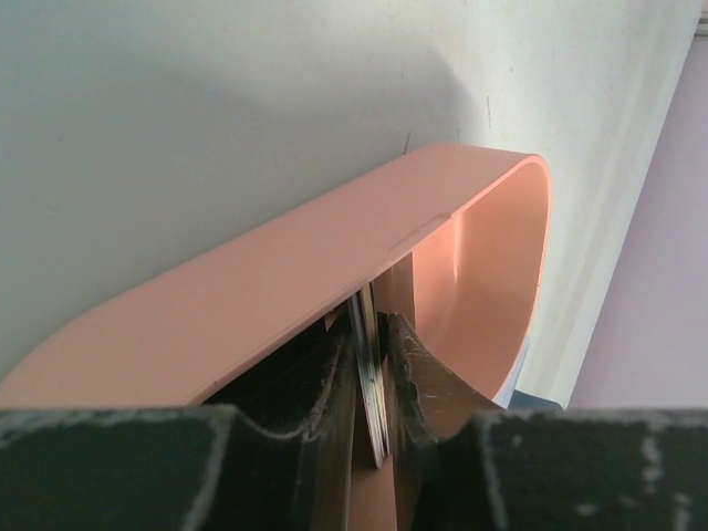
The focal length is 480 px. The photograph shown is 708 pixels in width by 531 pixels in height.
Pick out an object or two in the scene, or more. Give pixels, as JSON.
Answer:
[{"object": "credit card", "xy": [374, 382]}]

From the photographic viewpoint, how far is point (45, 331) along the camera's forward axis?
9.3cm

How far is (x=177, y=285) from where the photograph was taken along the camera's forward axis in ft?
0.34

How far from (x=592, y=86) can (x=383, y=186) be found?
0.912 feet

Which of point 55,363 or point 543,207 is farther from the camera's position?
point 543,207

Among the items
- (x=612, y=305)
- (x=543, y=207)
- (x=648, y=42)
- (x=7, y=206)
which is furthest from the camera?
(x=612, y=305)

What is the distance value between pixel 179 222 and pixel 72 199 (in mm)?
23

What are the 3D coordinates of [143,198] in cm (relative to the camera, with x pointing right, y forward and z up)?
(-4.4, 10.1, 1.4)

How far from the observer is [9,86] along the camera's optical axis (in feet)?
0.26

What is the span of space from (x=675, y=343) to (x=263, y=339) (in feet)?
2.56

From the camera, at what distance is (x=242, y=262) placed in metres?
0.11

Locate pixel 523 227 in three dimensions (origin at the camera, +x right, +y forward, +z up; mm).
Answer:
(71, 195, 16)

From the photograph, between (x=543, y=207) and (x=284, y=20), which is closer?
(x=284, y=20)

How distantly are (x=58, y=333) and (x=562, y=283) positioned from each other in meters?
0.42

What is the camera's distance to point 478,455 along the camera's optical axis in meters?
0.04

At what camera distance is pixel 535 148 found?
0.912 feet

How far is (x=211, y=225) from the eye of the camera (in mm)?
116

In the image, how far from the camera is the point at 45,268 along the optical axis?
90 mm
